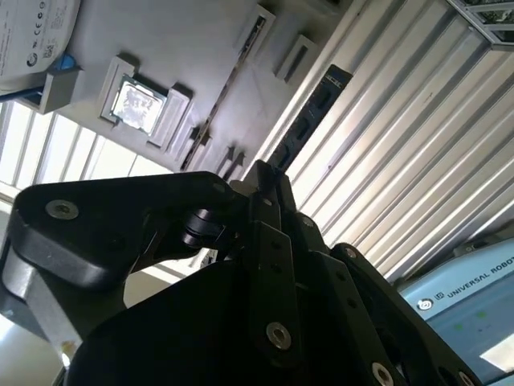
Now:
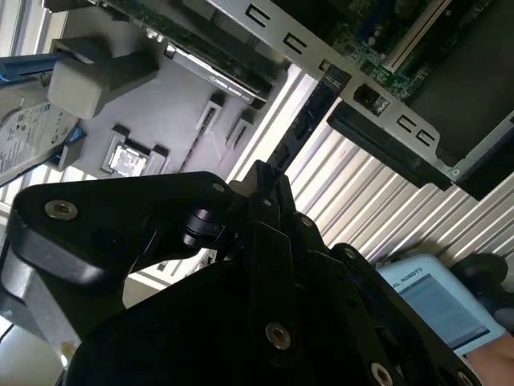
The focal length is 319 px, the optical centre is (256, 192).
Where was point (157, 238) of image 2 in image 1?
on the gripper
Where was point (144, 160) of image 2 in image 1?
[159, 103]
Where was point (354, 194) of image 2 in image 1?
[436, 155]
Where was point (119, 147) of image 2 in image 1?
[125, 83]
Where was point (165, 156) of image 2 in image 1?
[189, 98]
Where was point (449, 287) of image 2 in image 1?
out of view
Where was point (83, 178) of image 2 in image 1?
[78, 134]
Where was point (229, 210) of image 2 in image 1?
on the gripper
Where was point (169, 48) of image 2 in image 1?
out of view
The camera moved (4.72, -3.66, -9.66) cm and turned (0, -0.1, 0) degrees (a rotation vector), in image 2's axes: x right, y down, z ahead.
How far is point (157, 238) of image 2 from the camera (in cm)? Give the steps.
In image 1: it moves with the camera, so can't triangulate
Depth by eye ≈ 9.6 cm
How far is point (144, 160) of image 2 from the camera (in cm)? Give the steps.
In image 1: (159, 103)
Lens distortion: small
Without the rotation = (159, 103) rotated by (0, 0.1, 0) degrees = (160, 103)
Parallax in y = 103 − 160 = -57 px
Pixels from centre = 103 − 192 = -89 px
Depth = (focal length × move down − pixels from centre × move ahead) / parallax = (319 × (-3.66) − (-89) × (-9.66)) / (-57) = (-1167.54 − 859.74) / (-57) = -2027.28 / (-57) = 35.6 cm
